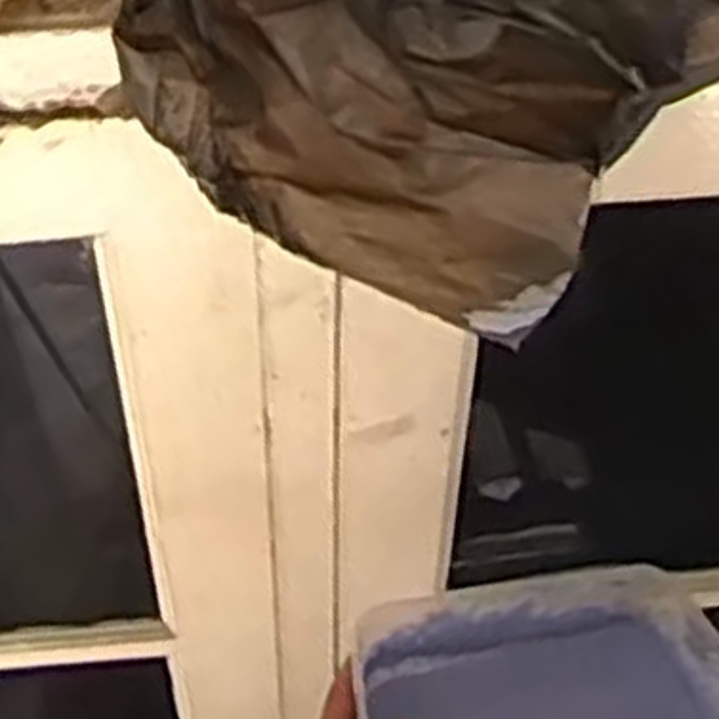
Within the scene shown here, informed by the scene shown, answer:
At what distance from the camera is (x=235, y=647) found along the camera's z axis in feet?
2.489

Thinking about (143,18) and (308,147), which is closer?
(143,18)

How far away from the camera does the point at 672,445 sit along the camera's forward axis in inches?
42.74

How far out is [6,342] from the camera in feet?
1.872

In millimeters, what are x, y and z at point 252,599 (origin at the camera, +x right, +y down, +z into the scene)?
(-60, 135, 728)

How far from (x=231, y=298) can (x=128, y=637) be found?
0.923ft

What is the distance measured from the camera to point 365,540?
690 mm

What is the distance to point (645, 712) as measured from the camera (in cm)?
62.0

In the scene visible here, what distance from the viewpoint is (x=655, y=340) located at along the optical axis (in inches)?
42.33

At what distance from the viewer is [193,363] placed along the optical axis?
577mm

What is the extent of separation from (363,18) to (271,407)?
23.1 centimetres

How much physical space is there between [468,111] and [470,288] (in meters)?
0.060

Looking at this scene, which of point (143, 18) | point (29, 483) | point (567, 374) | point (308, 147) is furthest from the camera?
point (567, 374)

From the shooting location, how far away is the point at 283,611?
74.1 centimetres

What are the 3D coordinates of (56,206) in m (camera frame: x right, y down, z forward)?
(-0.118, -0.059, 0.504)

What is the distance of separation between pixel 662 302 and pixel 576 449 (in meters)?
0.141

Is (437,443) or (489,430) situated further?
(489,430)

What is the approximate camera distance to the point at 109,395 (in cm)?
60.0

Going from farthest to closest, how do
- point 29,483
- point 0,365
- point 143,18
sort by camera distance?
point 29,483 → point 0,365 → point 143,18

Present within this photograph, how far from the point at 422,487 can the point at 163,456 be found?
0.443ft

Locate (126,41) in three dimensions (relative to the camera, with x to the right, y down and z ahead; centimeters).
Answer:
(-6.8, -9.4, 38.2)

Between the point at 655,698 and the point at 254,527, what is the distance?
0.215 m

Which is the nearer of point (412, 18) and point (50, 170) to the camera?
point (412, 18)
